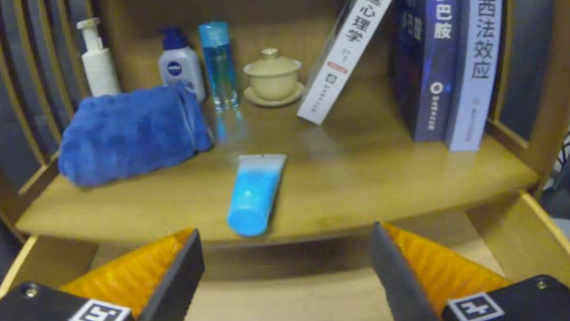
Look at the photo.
- the pale lidded cup near (272, 75) depth estimate: 42.3 cm.
- the dark blue book near (430, 30) z-depth: 26.9 cm.
- the pale book near (478, 41) distance from viewpoint: 24.3 cm.
- lens-to-white pump bottle near (99, 57) distance: 39.3 cm.
